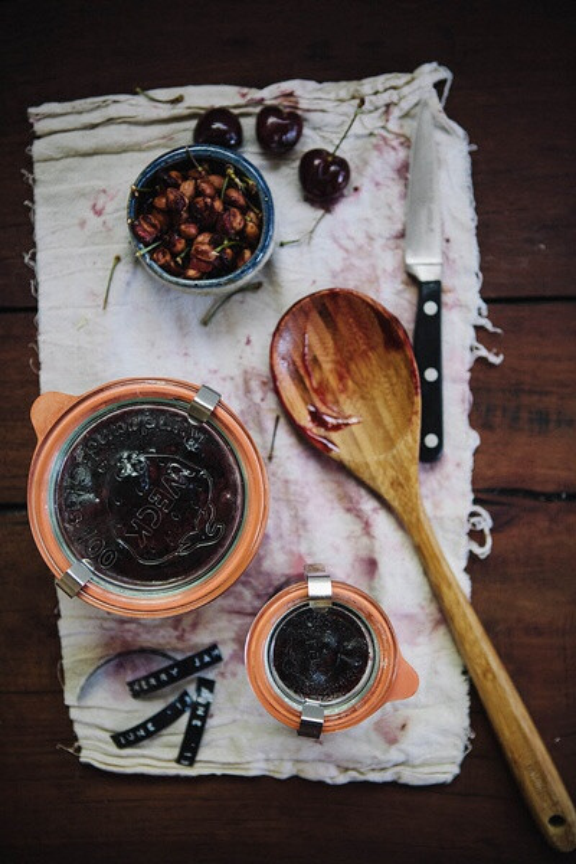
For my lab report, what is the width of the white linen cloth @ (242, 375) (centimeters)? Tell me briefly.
The white linen cloth @ (242, 375) has a width of 21.2 cm.
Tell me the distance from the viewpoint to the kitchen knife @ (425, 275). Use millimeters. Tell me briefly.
From the lens, the kitchen knife @ (425, 275) is about 535 mm away.
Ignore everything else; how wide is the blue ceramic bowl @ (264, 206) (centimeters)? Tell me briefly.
To fit around the blue ceramic bowl @ (264, 206), the fingers should spread 7.1 cm.
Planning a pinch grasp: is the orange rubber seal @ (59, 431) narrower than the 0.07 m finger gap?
no
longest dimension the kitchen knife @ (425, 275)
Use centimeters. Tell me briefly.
At full length, the kitchen knife @ (425, 275) measures close to 17.4 cm.
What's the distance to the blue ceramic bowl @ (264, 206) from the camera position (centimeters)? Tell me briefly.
In this image, the depth of the blue ceramic bowl @ (264, 206) is roughly 51.1 cm.
